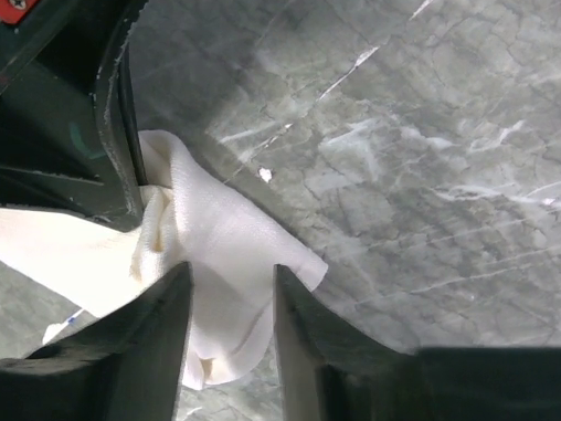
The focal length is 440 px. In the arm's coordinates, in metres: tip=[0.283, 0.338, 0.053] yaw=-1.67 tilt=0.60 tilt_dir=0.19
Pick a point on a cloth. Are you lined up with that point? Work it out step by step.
Cloth: at (199, 221)
Going straight down, the gripper lands at: (245, 249)
Error right in the image: about -0.017 m
Error up in the image: about 0.012 m
Image right, in the arm's axes = (cos(yaw), sin(yaw)) = (cos(-1.67), sin(-1.67)) = (-0.099, -0.995)
Image up, in the arm's axes = (-sin(yaw), cos(yaw)) = (0.995, -0.099)
Move = error right * image right + error up * image up = -0.017 * (-0.099, -0.995) + 0.012 * (0.995, -0.099) = (0.014, 0.016) m
New position = tip + move = (0.283, 0.338) + (0.014, 0.016) = (0.297, 0.354) m
Distance to move = sqrt(0.014^2 + 0.016^2) = 0.021 m
Lined up (within 0.02 m)? 0.021 >= 0.02, so no
